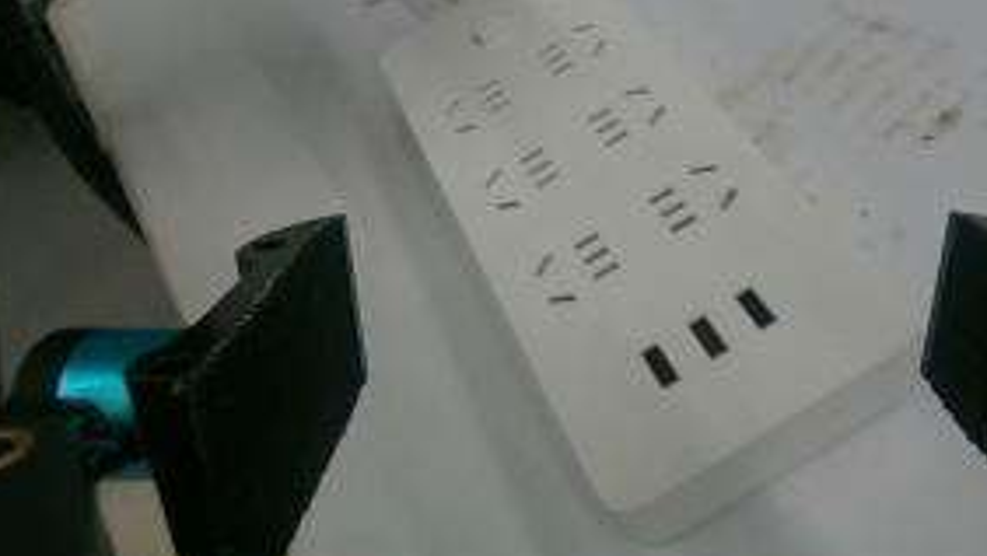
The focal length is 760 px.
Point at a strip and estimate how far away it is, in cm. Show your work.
Position in the image: (631, 232)
Edges: (501, 309), (762, 153)
Size in the image = sqrt((762 - 501)**2 + (309 - 153)**2) = 304 px
Real size ~ 8.6 cm
Distance from the camera = focal length * real size / size in the image = 760 * 8.6 / 304 = 21.5 cm
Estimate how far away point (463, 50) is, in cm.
28.3
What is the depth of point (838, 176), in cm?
23.9
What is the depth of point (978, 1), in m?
0.258
